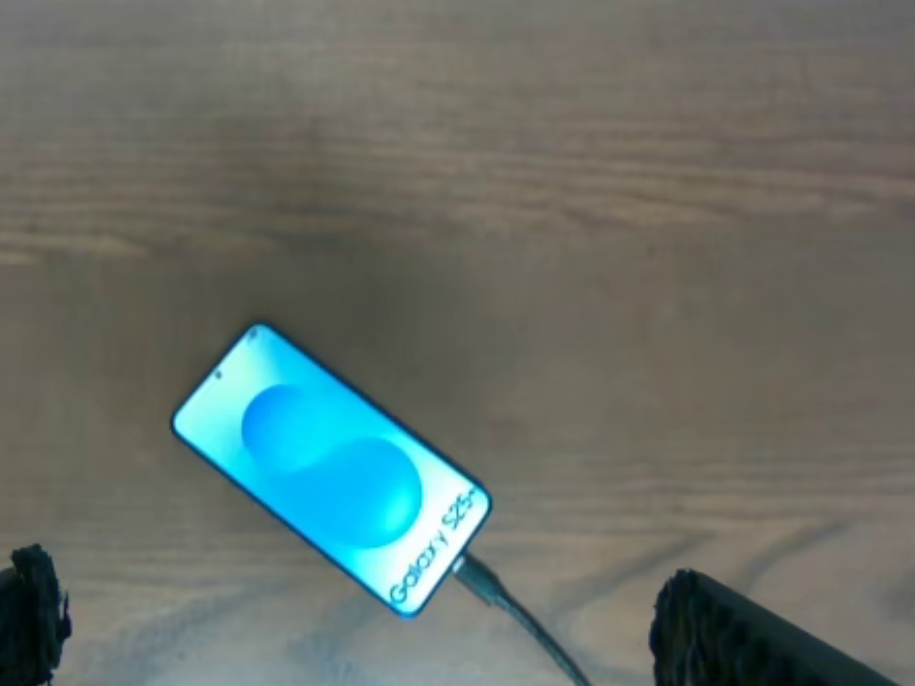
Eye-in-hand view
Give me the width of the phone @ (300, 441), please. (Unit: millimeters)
73 mm.

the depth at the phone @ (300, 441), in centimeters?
34.0 cm.

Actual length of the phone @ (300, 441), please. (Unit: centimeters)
15.6 cm.

